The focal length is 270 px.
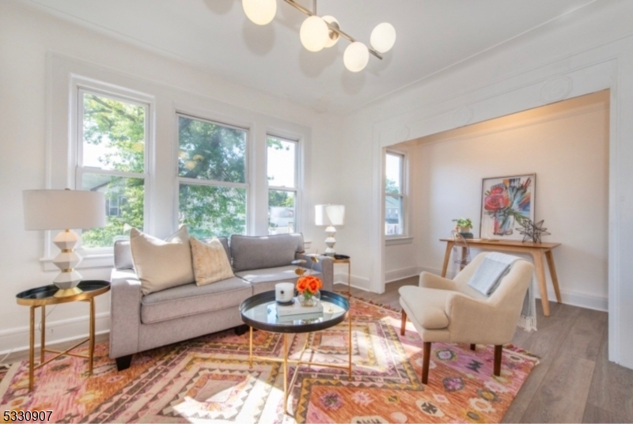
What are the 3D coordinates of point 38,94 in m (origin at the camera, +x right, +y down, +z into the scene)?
(-2.31, -0.98, 2.23)

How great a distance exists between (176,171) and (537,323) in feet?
13.5

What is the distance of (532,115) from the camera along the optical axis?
3.64 metres

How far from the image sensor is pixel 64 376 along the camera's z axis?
181 centimetres

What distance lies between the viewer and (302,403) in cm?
157

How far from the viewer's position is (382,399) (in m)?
1.60

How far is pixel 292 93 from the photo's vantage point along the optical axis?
3576mm

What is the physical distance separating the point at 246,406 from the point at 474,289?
1903 millimetres

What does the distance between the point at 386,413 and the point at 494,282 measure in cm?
125

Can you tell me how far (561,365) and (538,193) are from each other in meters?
2.43

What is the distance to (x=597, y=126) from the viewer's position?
317 cm

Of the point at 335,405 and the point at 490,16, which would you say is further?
the point at 490,16

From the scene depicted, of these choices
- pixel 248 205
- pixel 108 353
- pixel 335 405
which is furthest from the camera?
pixel 248 205

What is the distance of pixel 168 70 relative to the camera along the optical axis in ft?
9.41

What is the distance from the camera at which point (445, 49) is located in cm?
262

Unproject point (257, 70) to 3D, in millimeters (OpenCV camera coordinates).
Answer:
(-672, -1611, 3057)

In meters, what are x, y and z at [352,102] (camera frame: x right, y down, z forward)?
(0.52, -1.57, 3.85)

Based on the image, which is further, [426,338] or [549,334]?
[549,334]

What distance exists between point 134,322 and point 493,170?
15.4 ft

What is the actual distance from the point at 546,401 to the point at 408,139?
9.22 ft

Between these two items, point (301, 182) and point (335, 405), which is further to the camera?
point (301, 182)

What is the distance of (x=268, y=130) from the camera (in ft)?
12.1

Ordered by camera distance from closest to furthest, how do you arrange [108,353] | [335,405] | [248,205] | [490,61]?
[335,405] → [108,353] → [490,61] → [248,205]
